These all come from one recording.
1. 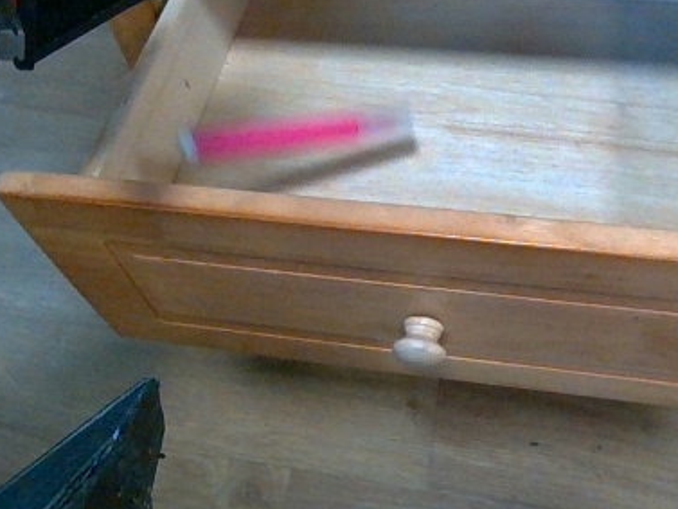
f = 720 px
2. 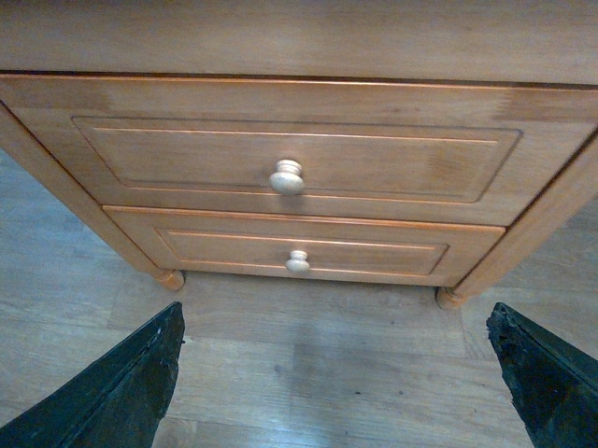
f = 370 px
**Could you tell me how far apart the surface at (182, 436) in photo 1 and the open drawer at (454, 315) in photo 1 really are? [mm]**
Approx. 411 millimeters.

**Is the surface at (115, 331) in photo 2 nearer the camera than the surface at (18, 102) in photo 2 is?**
No.

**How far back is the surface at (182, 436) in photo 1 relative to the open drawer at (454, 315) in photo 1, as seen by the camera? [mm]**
Approx. 338 millimeters.

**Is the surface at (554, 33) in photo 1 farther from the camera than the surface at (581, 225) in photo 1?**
Yes.

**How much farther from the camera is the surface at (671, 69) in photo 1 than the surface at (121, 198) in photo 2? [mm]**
110 millimeters.

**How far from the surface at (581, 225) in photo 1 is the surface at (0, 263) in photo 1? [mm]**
Approx. 682 millimeters.

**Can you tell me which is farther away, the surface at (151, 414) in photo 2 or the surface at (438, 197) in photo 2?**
The surface at (438, 197) in photo 2.

